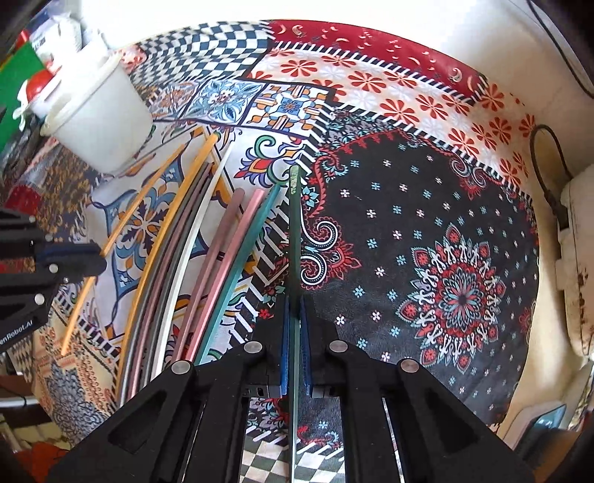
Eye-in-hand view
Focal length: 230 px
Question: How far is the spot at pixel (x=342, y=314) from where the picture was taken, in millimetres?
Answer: ~130 mm

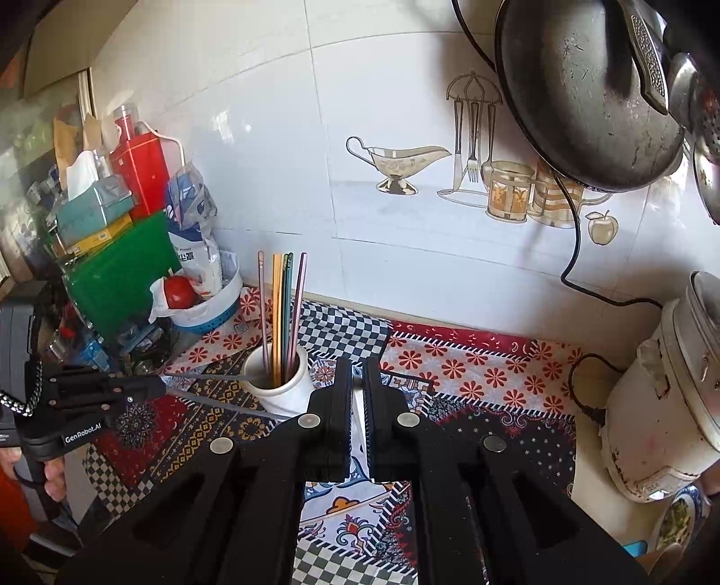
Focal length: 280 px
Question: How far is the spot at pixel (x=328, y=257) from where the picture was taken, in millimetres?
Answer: ~464 mm

